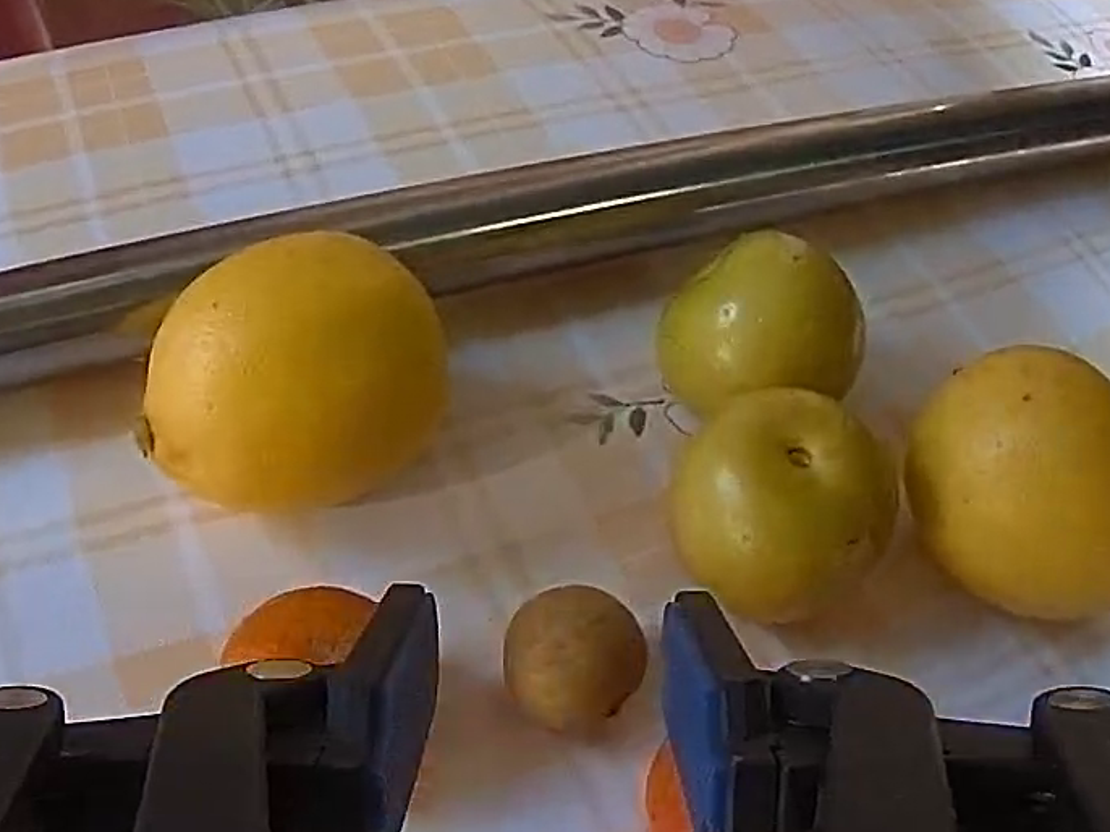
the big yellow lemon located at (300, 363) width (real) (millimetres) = 59
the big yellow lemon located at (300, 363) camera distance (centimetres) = 22
